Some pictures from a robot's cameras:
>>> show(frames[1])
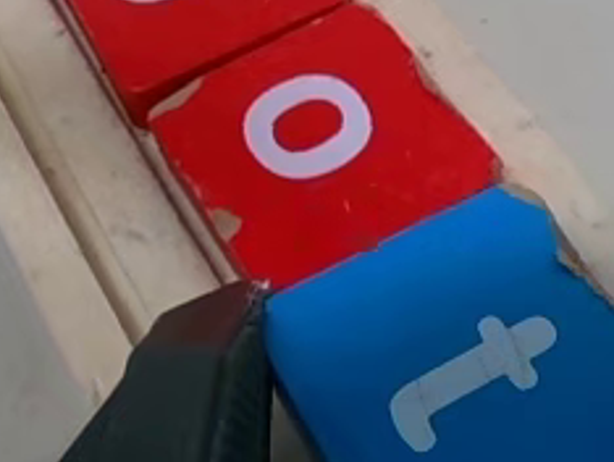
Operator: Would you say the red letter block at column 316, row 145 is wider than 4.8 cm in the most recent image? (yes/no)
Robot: No.
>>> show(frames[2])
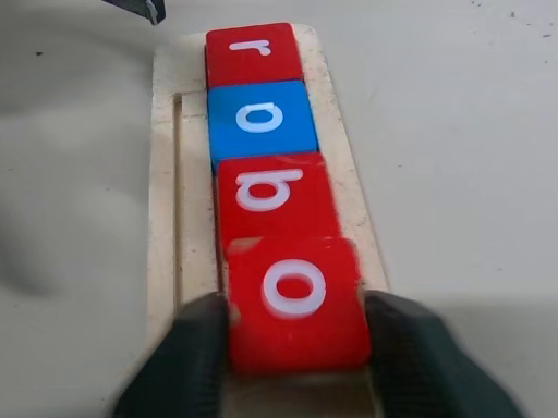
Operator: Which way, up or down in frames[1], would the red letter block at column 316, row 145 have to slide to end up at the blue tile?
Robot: down
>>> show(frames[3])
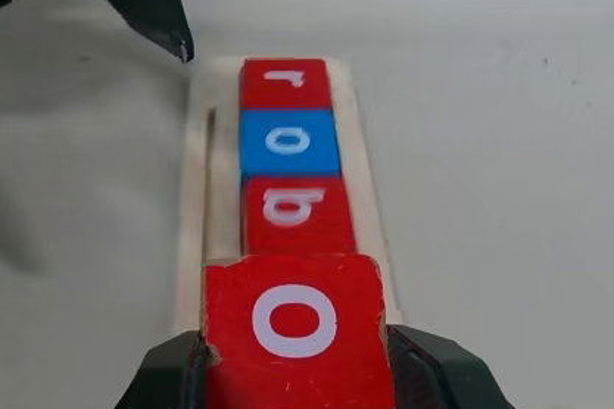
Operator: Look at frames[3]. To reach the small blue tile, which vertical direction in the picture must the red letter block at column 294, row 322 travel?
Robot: up
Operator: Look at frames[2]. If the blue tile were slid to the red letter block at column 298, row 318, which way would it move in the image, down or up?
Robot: down
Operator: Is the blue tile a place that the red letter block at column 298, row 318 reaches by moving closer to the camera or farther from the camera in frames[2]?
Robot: farther
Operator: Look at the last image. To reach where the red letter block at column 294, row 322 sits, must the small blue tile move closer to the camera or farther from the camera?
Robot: closer
